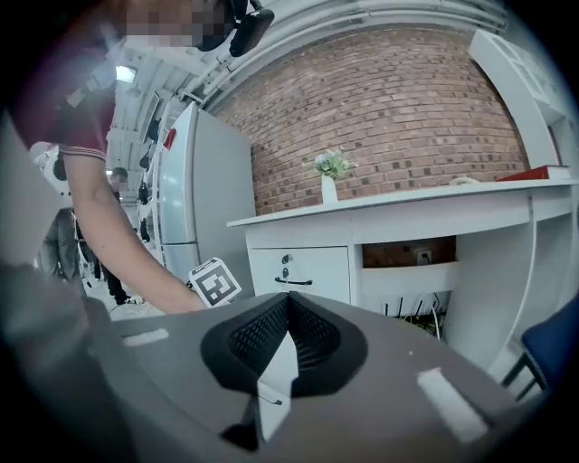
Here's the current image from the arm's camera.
Which one is more distant from the lens: the spot at column 238, row 107 or the spot at column 367, row 117? Format: JSON
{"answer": "spot at column 238, row 107"}
is the spot at column 270, row 131 nearer to camera compared to the tall grey fridge at column 195, row 180
Format: JSON
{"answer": false}
How far do you reckon the tall grey fridge at column 195, row 180 is from the spot at column 314, row 222 in cm? Format: JSON
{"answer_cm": 67.0}
Which is farther from the spot the photo was taken from, the spot at column 314, row 222 or the spot at column 403, row 143? Format: JSON
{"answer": "spot at column 403, row 143"}
From this vantage point, how far off is the spot at column 400, row 279 in cm? Format: JSON
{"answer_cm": 55.2}
